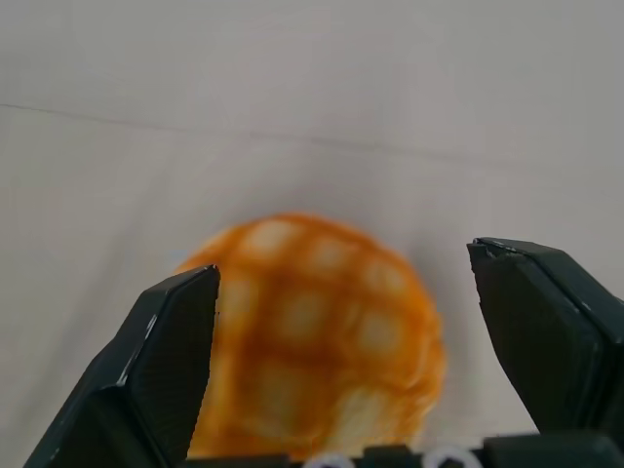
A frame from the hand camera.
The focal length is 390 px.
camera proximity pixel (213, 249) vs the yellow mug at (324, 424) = not visible
pixel (311, 129) distance from viewpoint = 199 millimeters
orange snack pixel = (317, 341)
